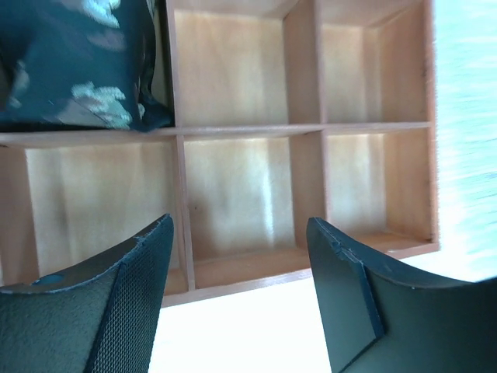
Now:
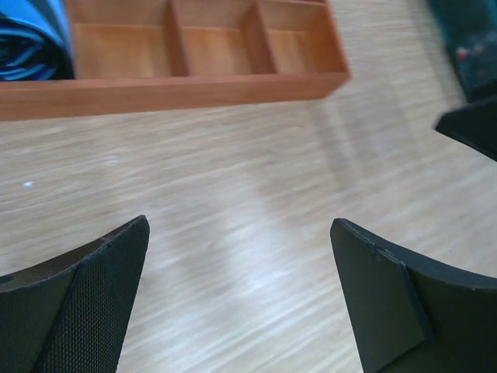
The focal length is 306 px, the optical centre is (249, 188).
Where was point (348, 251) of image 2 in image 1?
on the gripper
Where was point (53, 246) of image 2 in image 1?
out of view
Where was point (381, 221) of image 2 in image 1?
hidden
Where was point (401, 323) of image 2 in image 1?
on the gripper
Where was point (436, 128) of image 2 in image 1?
out of view
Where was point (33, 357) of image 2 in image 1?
on the gripper
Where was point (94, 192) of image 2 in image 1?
out of view
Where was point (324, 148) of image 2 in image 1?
hidden
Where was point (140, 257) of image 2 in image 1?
on the gripper
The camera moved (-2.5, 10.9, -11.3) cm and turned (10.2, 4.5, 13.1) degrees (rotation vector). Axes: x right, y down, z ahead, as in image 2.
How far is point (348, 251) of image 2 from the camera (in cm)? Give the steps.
Same point in image 1: it moves with the camera, so can't triangulate
Depth ~ 12.7 cm
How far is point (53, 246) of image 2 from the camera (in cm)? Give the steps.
Same point in image 1: out of view, so can't triangulate
Depth ~ 22.9 cm
